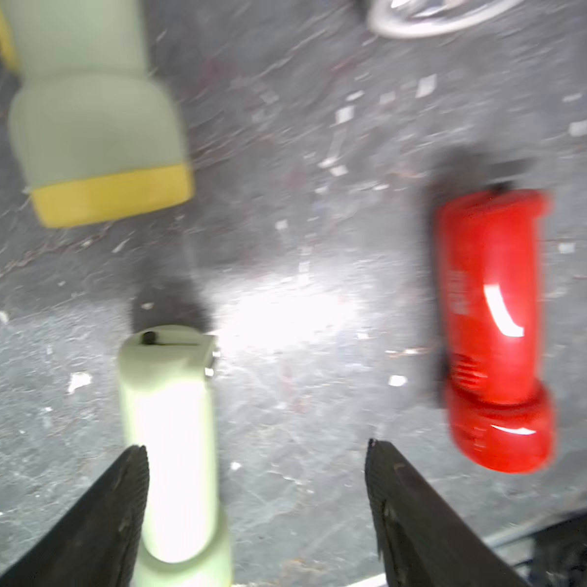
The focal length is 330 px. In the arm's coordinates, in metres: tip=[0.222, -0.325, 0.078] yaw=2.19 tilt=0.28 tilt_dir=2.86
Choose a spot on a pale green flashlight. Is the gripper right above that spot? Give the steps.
Pale green flashlight: pixel (167, 431)
Spot straight below the gripper: (228, 351)
Error right in the image: about -0.028 m
Error up in the image: about -0.014 m
Image right, in the arm's axes = (cos(yaw), sin(yaw)) = (cos(2.19), sin(2.19)) = (-0.580, 0.814)
Image up, in the arm's axes = (-sin(yaw), cos(yaw)) = (-0.814, -0.580)
Move = error right * image right + error up * image up = -0.028 * (-0.580, 0.814) + (-0.014) * (-0.814, -0.580) = (0.028, -0.015) m
Target = tip + move = (0.222, -0.325) + (0.028, -0.015) = (0.250, -0.340) m
Distance to move = sqrt(0.028^2 + (-0.015)^2) = 0.032 m
Lined up (within 0.02 m)? 0.032 >= 0.02, so no
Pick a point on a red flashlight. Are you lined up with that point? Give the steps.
Red flashlight: pixel (492, 330)
Spot straight below the gripper: (228, 351)
Error right in the image: about 0.107 m
Error up in the image: about 0.016 m
Image right, in the arm's axes = (cos(yaw), sin(yaw)) = (cos(2.19), sin(2.19)) = (-0.580, 0.814)
Image up, in the arm's axes = (-sin(yaw), cos(yaw)) = (-0.814, -0.580)
Move = error right * image right + error up * image up = 0.107 * (-0.580, 0.814) + 0.016 * (-0.814, -0.580) = (-0.075, 0.078) m
Target = tip + move = (0.222, -0.325) + (-0.075, 0.078) = (0.147, -0.247) m
Distance to move = sqrt((-0.075)^2 + 0.078^2) = 0.108 m
Lined up (within 0.02 m)? 0.108 >= 0.02, so no
